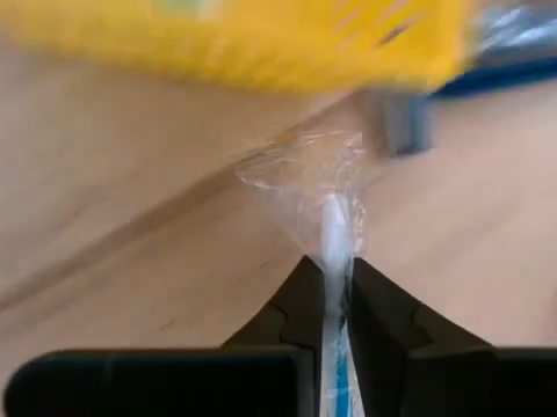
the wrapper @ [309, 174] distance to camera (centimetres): 12.3
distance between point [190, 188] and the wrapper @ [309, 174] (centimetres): 3.8
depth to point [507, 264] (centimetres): 14.7
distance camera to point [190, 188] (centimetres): 11.3
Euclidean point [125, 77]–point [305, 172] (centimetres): 5.9
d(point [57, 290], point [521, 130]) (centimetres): 17.5
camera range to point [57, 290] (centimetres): 10.4
